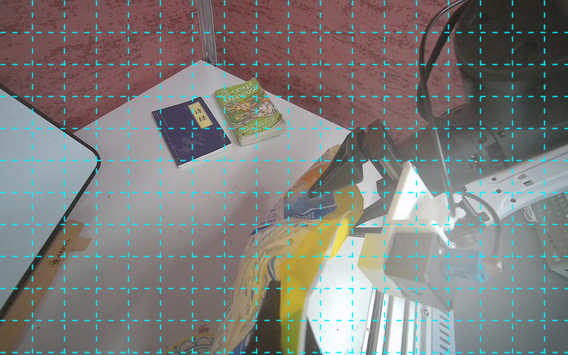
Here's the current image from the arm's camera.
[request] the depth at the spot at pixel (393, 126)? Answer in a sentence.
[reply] The spot at pixel (393, 126) lies at roughly 62.0 cm from the camera.
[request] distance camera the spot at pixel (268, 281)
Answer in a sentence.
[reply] The range from the camera to the spot at pixel (268, 281) is 11.2 cm.
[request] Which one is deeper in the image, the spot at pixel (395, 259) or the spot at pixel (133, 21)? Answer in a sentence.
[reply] In terms of distance to the camera, between the spot at pixel (133, 21) and the spot at pixel (395, 259) the larger belongs to the spot at pixel (133, 21).
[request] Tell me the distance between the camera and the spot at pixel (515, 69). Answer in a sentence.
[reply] The z-distance from the camera to the spot at pixel (515, 69) is 9.1 cm.
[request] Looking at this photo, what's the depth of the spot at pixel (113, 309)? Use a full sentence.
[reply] The distance between the camera and the spot at pixel (113, 309) comes out to 29.4 cm.
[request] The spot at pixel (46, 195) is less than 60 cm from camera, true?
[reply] yes
